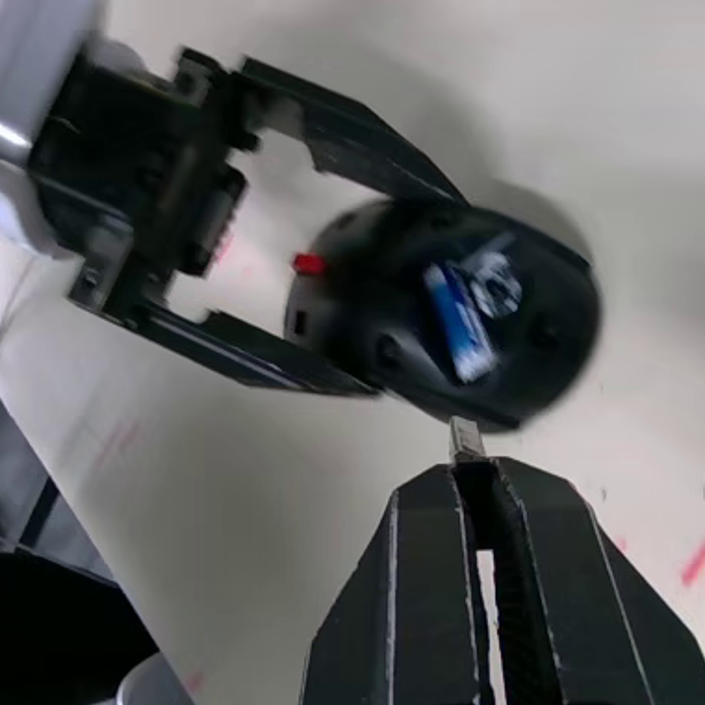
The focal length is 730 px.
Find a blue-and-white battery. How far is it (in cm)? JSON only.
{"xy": [472, 353], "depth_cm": 19.4}
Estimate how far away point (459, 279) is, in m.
0.20
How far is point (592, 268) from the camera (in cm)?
20.3
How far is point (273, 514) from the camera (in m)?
0.25
